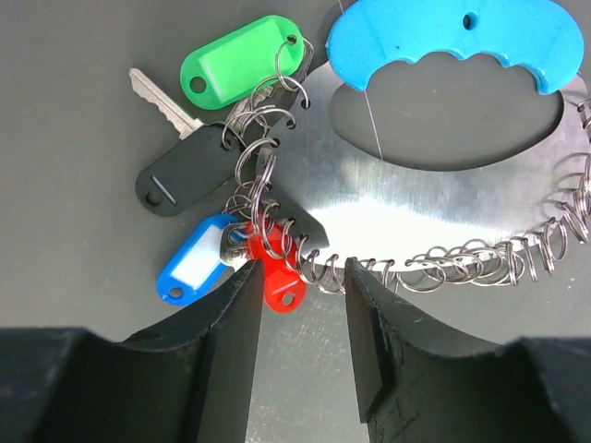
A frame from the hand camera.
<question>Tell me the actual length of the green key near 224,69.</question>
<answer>0.049m</answer>
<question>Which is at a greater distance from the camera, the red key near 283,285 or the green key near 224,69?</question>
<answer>the red key</answer>
